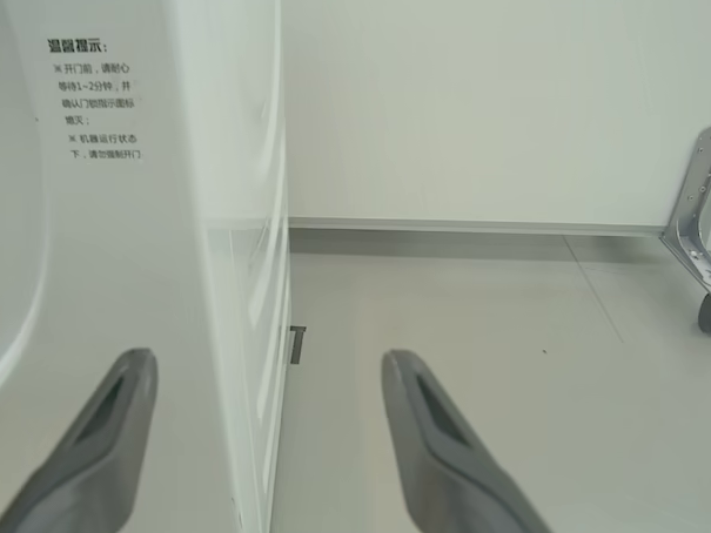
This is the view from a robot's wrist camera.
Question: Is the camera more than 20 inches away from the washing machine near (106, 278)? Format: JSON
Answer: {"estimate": false}

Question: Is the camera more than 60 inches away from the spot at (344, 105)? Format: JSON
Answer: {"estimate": false}

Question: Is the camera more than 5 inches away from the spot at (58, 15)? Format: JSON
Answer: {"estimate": true}

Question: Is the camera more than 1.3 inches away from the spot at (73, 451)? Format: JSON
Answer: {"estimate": true}

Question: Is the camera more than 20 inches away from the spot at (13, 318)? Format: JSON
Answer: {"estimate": false}

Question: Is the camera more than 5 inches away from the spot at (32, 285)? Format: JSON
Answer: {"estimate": true}

